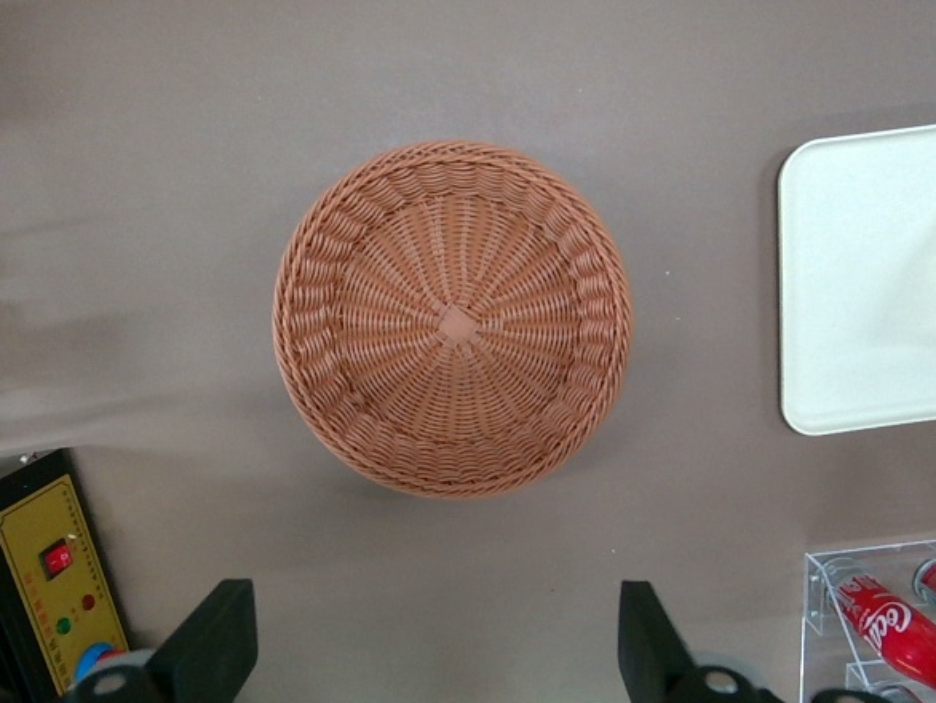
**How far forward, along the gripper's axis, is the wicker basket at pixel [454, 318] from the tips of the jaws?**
approx. 0.399 m

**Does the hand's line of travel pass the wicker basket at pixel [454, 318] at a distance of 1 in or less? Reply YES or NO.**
NO

